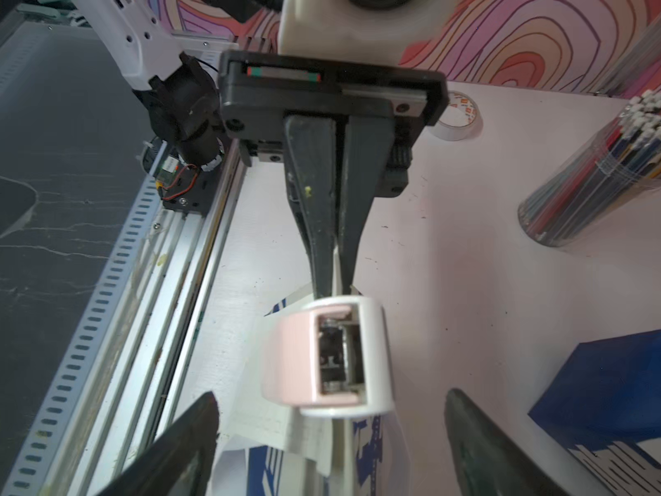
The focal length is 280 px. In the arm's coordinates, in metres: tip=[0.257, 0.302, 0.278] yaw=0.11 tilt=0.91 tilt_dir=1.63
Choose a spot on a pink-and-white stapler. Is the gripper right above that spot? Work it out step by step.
Pink-and-white stapler: at (328, 356)
Spot straight below the gripper: (337, 405)
Gap right in the image ≈ -0.004 m
Gap up in the image ≈ 0.013 m
Image right, in the arm's axes = (cos(yaw), sin(yaw)) = (cos(0.11), sin(0.11)) = (0.994, 0.110)
Image up, in the arm's axes = (-sin(yaw), cos(yaw)) = (-0.110, 0.994)
Move = gap right * image right + gap up * image up = -0.004 * (0.994, 0.110) + 0.013 * (-0.110, 0.994) = (-0.005, 0.012) m
Goal = tip + move = (0.257, 0.302) + (-0.005, 0.012) = (0.252, 0.314) m
Distance to move = sqrt((-0.005)^2 + 0.012^2) = 0.013 m
Lined up (within 0.02 m)? 0.013 < 0.02, so yes
